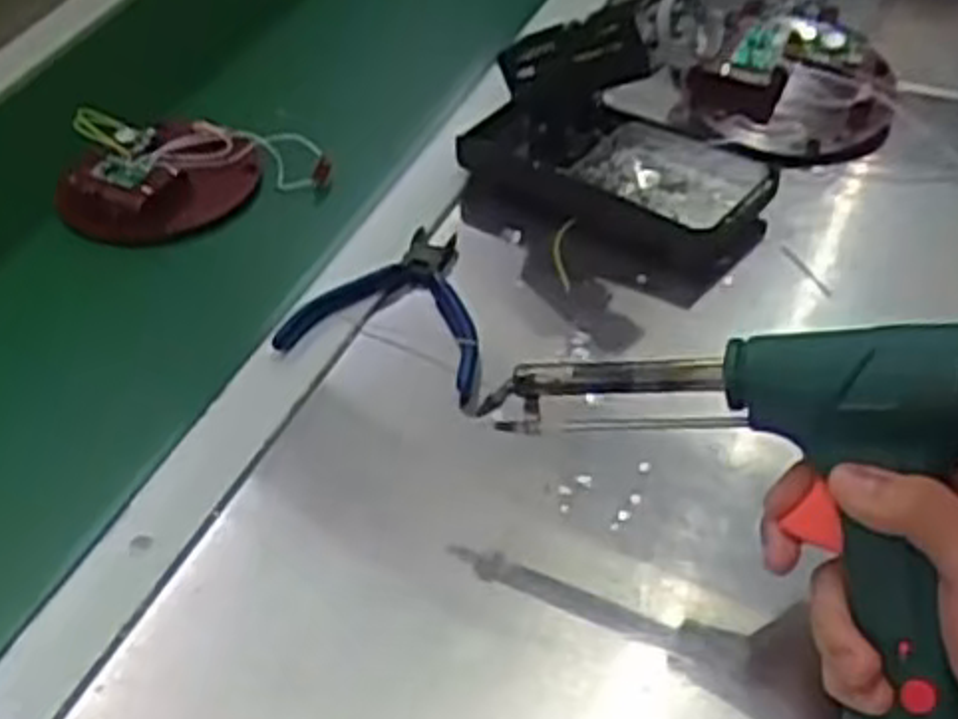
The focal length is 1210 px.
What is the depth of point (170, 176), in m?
0.705
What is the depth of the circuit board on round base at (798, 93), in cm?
68.1
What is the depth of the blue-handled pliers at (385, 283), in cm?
62.0
